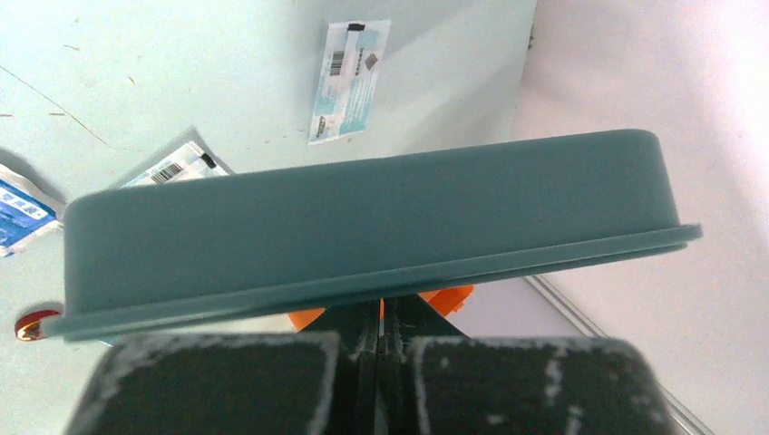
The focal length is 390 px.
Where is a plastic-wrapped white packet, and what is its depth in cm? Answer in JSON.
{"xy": [30, 210], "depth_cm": 22.1}
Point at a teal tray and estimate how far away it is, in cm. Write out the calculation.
Pixel: (260, 244)
Edges: (66, 269), (668, 186)
Apparent span = sqrt((668 - 66)**2 + (269 - 186)**2) = 608 px
Physical span ~ 13.5 cm
Depth = focal length * physical span / apparent span = 390 * 13.5 / 608 = 8.7 cm
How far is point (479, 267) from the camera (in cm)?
8.2
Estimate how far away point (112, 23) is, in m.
0.190
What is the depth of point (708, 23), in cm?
30.7
